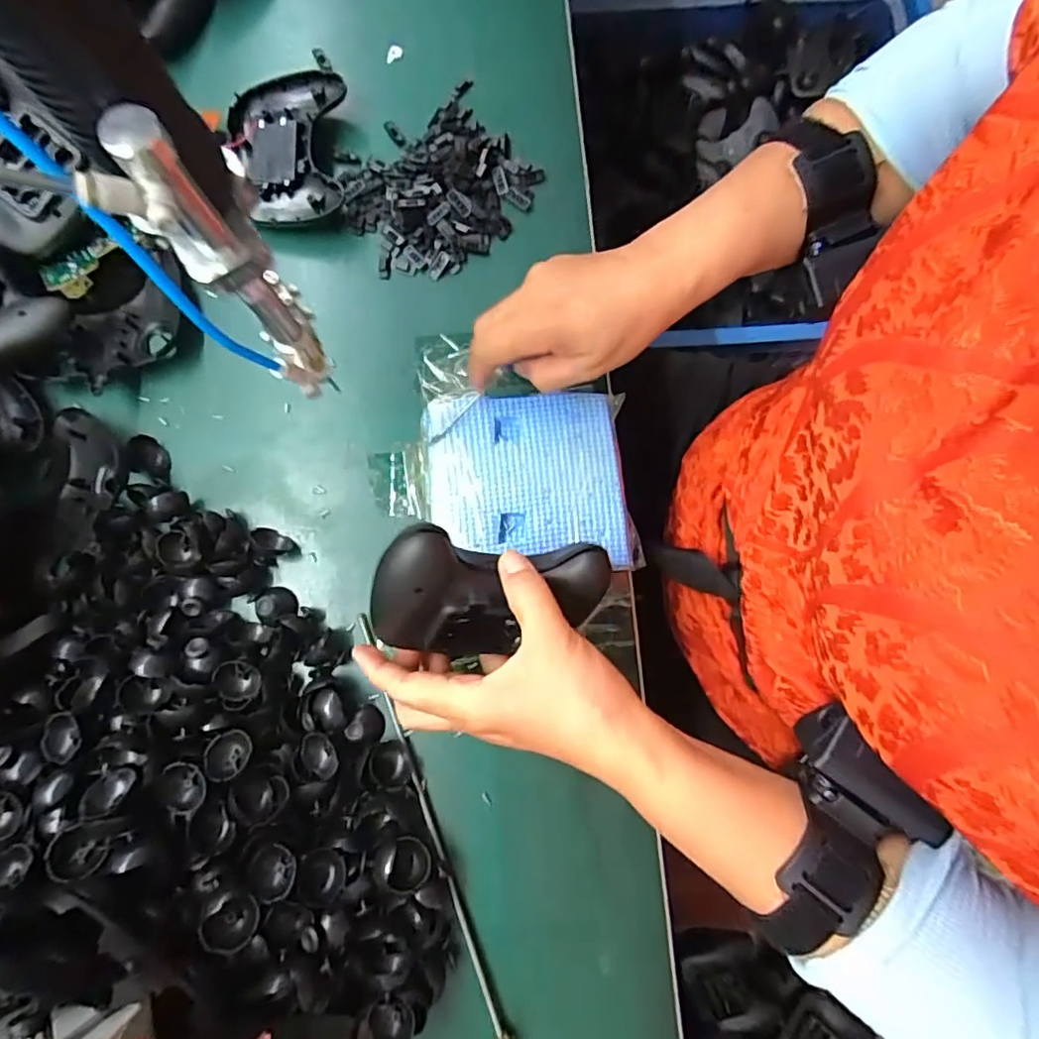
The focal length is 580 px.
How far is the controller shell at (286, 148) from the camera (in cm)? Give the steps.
Endpoints: (286, 74), (286, 228)
Physical span ≈ 11.7 cm
Span in the image = 228 − 74 = 154 px
Distance from the camera = focal length × physical span / span in the image = 580 × 11.7 / 154 = 44.1 cm
